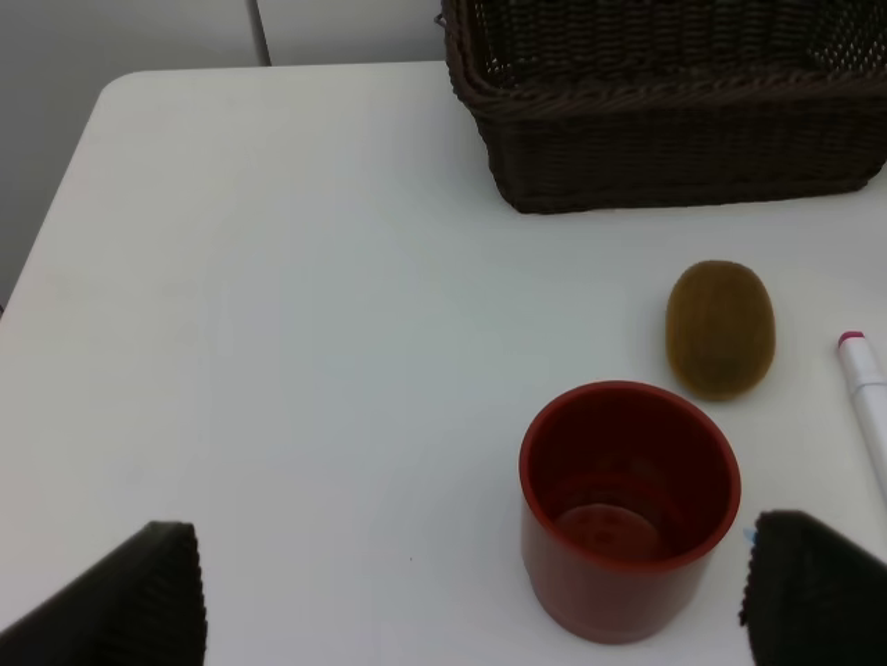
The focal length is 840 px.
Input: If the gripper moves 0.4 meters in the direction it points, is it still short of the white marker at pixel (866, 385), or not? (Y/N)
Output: N
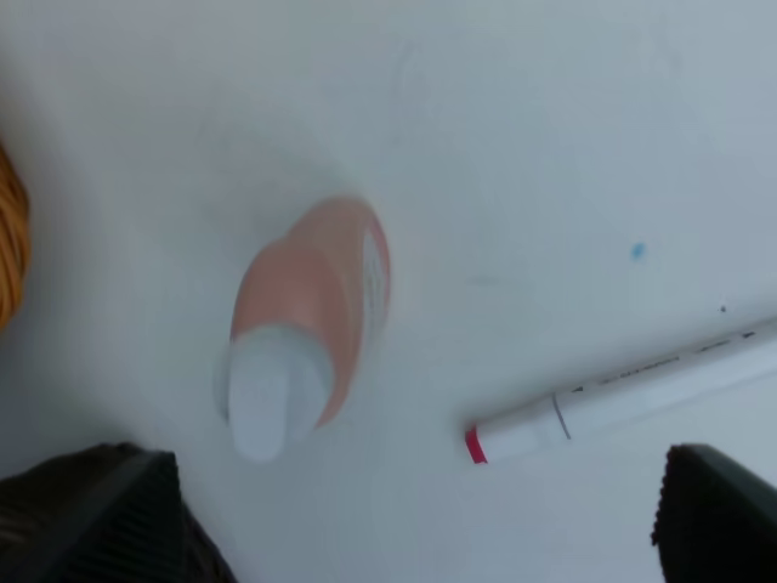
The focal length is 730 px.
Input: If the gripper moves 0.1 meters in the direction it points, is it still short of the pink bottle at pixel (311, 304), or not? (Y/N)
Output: N
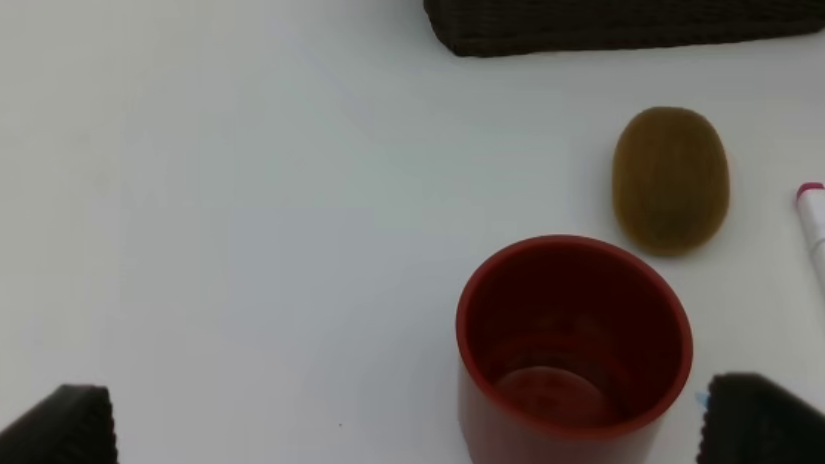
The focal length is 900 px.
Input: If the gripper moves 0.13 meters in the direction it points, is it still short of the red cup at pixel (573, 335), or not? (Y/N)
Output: Y
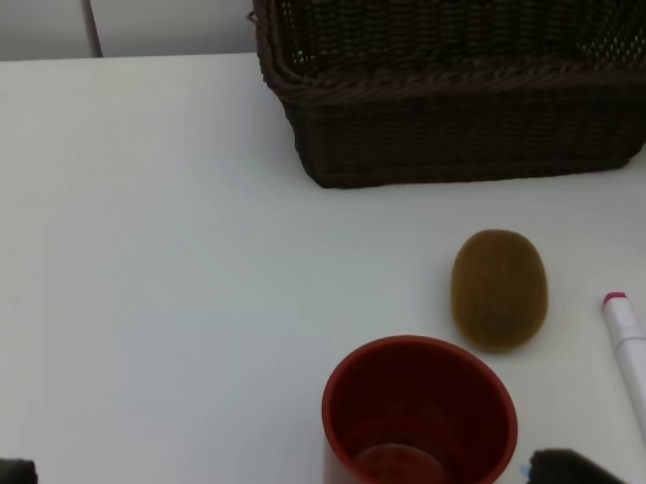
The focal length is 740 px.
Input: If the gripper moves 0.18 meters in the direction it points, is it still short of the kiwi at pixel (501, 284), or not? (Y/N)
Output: Y
